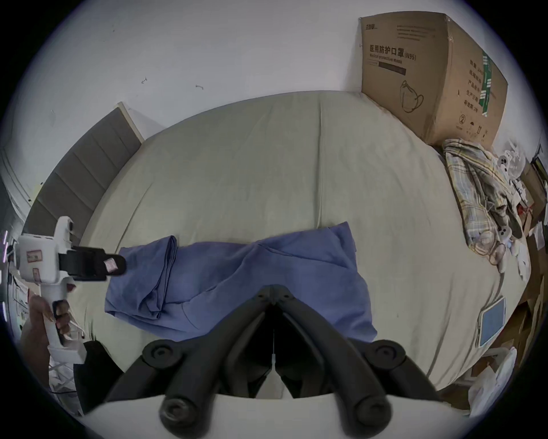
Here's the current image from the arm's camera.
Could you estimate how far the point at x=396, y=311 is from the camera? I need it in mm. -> 151
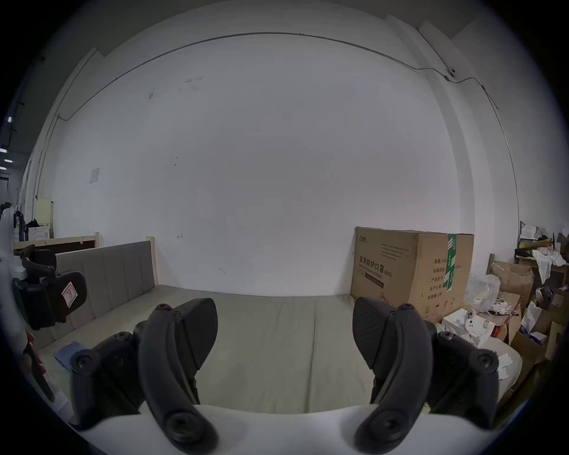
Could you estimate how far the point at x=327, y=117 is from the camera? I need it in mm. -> 1076
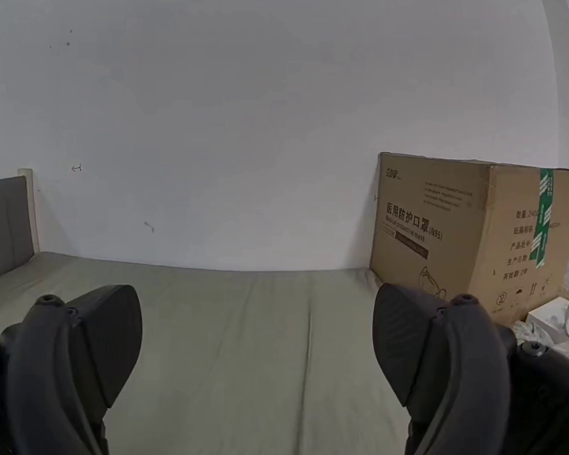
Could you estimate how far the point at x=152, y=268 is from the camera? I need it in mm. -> 1067
